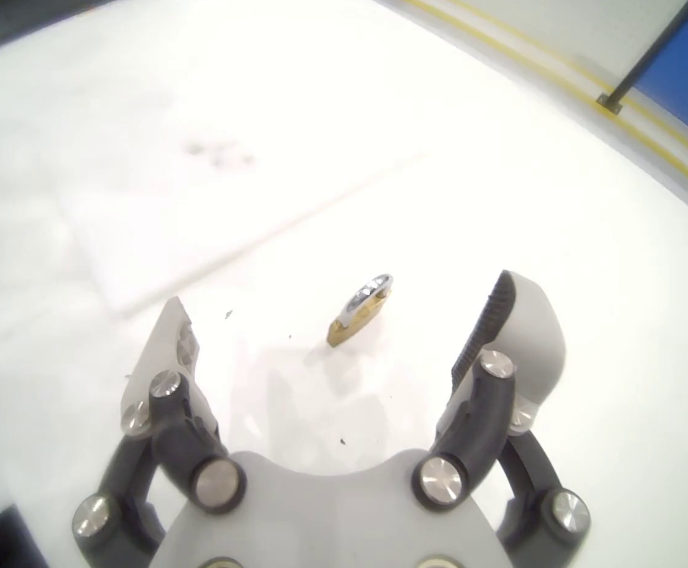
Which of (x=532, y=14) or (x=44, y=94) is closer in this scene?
(x=44, y=94)

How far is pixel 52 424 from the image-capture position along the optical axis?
0.16 meters

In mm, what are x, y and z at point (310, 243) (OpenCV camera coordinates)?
(-27, -33, 234)

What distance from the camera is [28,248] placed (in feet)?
0.68

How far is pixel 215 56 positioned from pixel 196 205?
21.7 cm

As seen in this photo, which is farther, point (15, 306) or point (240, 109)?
point (240, 109)

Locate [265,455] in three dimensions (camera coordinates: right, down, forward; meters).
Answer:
(-0.046, 0.101, 0.171)

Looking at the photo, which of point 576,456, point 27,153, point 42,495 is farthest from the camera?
point 27,153

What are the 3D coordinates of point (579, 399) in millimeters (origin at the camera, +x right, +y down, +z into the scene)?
(168, 82, 204)

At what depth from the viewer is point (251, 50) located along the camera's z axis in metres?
0.33

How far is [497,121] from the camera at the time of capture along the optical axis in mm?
315

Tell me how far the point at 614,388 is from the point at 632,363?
0.03 metres

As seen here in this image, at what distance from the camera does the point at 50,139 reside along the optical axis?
25.0 cm

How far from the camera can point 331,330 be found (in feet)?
0.65

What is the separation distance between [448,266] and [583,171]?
20.4cm

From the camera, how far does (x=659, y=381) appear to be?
21.4cm

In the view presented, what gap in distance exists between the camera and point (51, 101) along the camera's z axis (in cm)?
27.0

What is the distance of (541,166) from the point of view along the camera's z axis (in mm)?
293

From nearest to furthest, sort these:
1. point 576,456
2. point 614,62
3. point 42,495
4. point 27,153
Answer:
point 42,495 → point 576,456 → point 27,153 → point 614,62

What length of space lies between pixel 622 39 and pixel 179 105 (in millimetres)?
2087

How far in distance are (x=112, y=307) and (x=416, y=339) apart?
0.702ft

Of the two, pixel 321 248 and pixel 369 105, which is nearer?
pixel 321 248

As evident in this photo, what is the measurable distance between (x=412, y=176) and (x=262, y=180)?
13.7cm
